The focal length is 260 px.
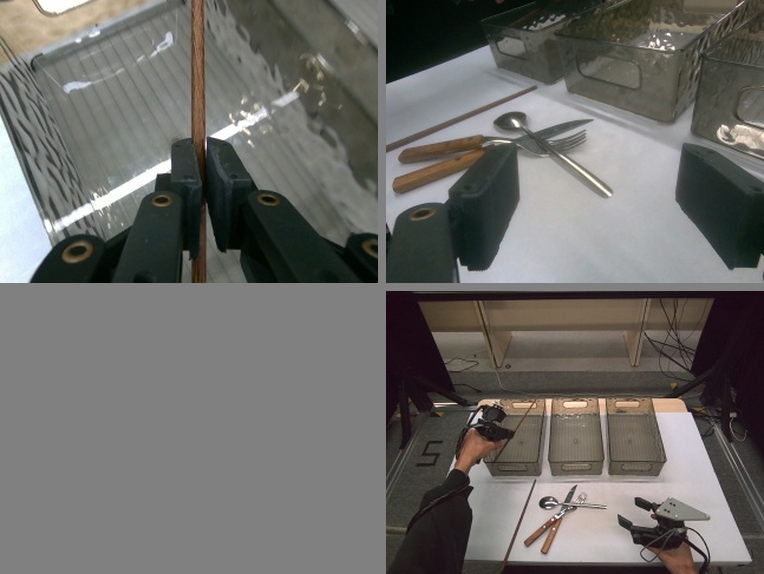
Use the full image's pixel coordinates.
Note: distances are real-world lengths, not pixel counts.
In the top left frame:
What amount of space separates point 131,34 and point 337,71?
165mm

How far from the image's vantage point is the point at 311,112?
16.1cm

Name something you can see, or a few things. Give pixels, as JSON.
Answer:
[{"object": "chopstick", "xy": [198, 71]}]

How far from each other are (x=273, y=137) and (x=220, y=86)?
0.191 ft

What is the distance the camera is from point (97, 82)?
8.19 inches

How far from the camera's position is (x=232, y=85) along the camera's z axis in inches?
8.29

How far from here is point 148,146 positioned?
192mm

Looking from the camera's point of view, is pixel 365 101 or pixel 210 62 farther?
pixel 210 62

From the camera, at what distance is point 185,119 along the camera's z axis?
200mm

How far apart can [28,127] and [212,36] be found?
0.16m

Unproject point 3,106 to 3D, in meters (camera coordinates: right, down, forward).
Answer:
(-0.091, -0.017, 0.122)

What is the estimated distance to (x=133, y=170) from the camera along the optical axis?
0.611 ft

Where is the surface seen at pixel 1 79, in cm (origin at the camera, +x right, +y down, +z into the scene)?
(-10.4, -3.4, 13.7)

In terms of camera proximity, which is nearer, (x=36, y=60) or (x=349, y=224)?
(x=349, y=224)

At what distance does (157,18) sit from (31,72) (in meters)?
0.12

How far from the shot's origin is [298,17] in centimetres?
14.9

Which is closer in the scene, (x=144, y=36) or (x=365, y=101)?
(x=365, y=101)

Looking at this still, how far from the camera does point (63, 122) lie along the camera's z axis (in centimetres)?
19.6
